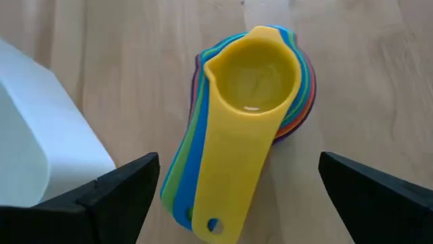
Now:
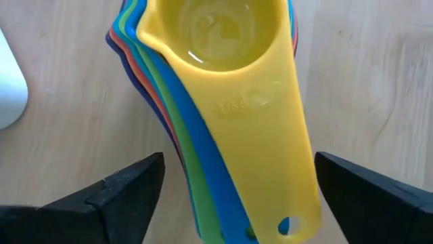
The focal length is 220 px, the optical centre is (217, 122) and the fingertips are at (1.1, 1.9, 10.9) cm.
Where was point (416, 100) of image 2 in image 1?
[415, 83]
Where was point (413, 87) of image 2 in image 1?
[407, 74]
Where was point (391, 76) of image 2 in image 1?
[383, 71]
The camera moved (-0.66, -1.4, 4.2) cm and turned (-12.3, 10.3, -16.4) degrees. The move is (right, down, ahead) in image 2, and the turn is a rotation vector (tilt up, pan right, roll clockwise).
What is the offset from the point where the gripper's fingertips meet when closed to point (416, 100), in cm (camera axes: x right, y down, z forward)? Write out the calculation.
Match in image 1: (415, 83)
Lens distortion: small
Without the rotation = (415, 83) rotated by (12.3, -10.3, 16.4) degrees = (367, 89)
Parallax in x = 367 - 416 = -49 px
Pixels from centre = 367 - 217 = 150 px
Depth = (focal length × move right - pixels from centre × move ahead) / parallax = (220 × (-0.66) - 150 × 4.2) / (-49) = (-145.2 - 630) / (-49) = -775.2 / (-49) = 15.8 cm
Right of the camera ≈ 14.5 cm
Down from the camera ≈ -1.6 cm
Offset = (right, down, depth) - fingertips = (14.5, -1.6, 15.8) - (1.1, 1.9, 10.9) = (13.4, -3.5, 4.9) cm
Between the fingers? no
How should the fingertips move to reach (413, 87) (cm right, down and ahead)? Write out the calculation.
Match in image 1: (407, 74)
Lens distortion: small
Without the rotation = (407, 74) rotated by (12.3, -10.3, 16.4) degrees = (364, 79)
Parallax in x = 364 - 413 = -49 px
Pixels from centre = 364 - 217 = 147 px
Depth = (focal length × move right - pixels from centre × move ahead) / parallax = (220 × (-0.66) - 147 × 4.2) / (-49) = (-145.2 - 617.4) / (-49) = -762.6 / (-49) = 15.6 cm
Right of the camera = (x - centre x) × depth / focal length = (413 - 217) × 15.6 / 220 = 13.9 cm
Down from the camera = (y - centre y) × depth / focal length = (87 - 122) × 15.6 / 220 = -2.5 cm
Offset = (right, down, depth) - fingertips = (13.9, -2.5, 15.6) - (1.1, 1.9, 10.9) = (12.8, -4.4, 4.7) cm
Between the fingers? no
